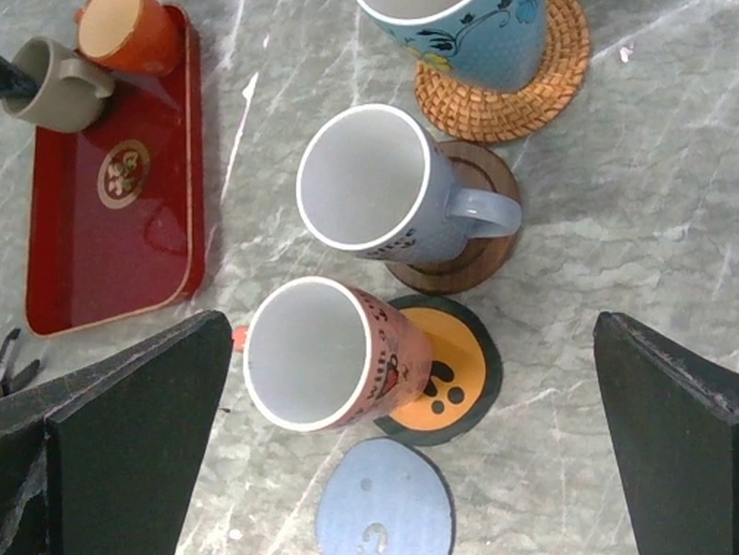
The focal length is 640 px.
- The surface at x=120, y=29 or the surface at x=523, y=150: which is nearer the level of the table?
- the surface at x=523, y=150
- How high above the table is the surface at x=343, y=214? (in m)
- 0.076 meters
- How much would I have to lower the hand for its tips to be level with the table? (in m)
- 0.194 meters
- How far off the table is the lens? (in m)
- 0.328 meters
